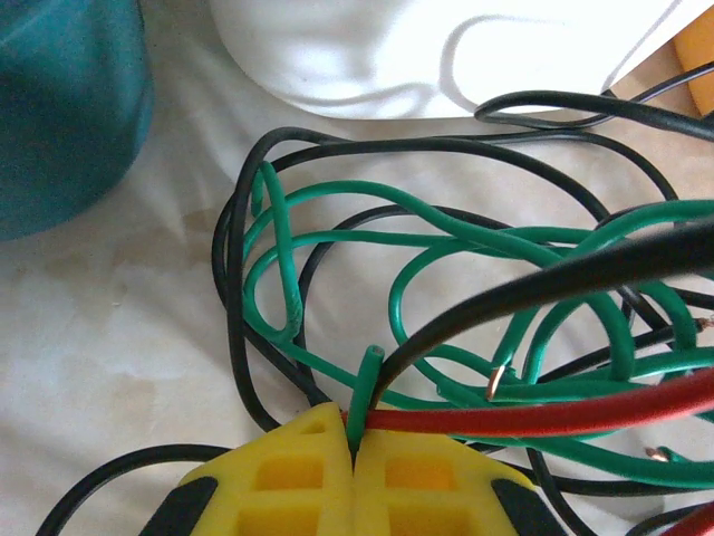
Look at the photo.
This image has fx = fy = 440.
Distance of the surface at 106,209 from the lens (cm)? Approximately 11.7cm
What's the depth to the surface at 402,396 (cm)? Approximately 11.0cm
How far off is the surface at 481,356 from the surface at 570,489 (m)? Approximately 0.040m
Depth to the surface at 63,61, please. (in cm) Approximately 6.8cm
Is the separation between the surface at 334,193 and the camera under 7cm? No
